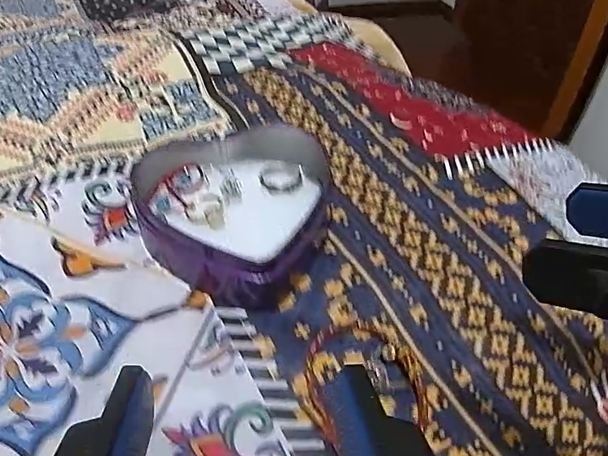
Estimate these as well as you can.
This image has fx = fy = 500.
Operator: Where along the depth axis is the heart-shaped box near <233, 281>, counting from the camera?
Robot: 21.8 centimeters
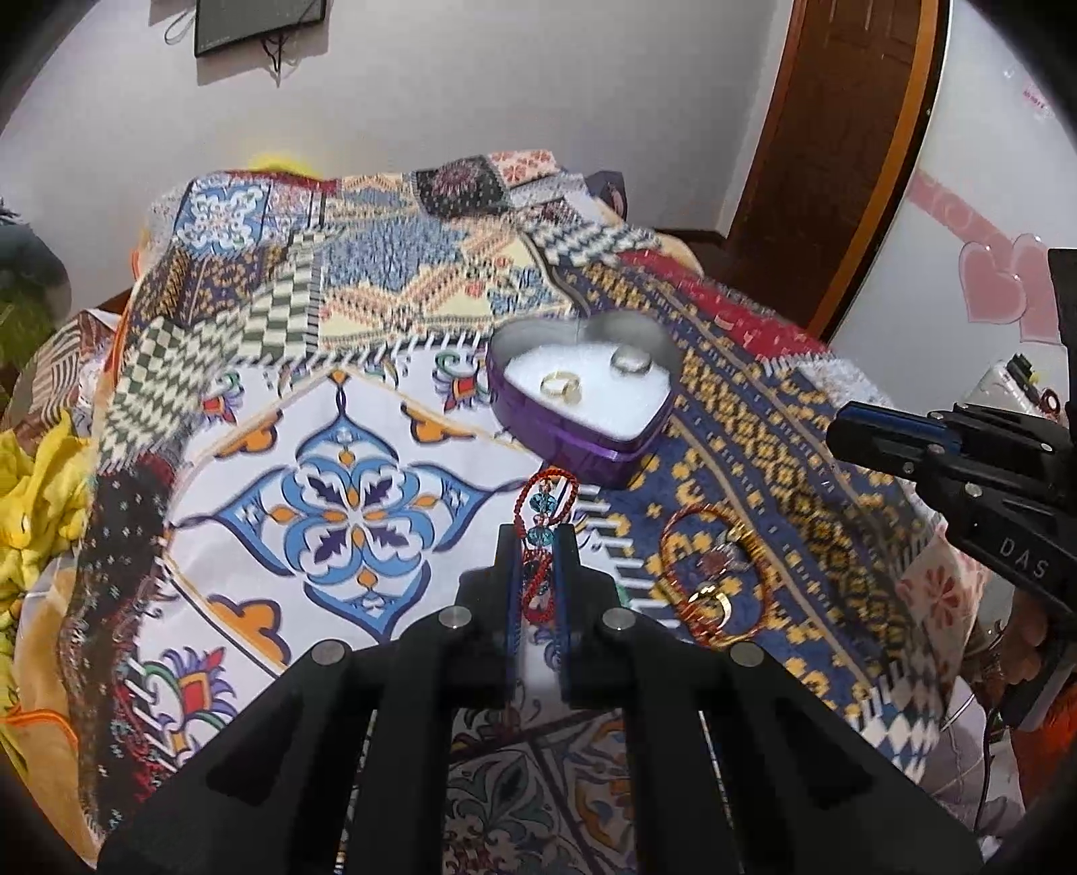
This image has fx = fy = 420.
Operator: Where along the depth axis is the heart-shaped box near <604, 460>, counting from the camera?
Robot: 17.6 centimeters
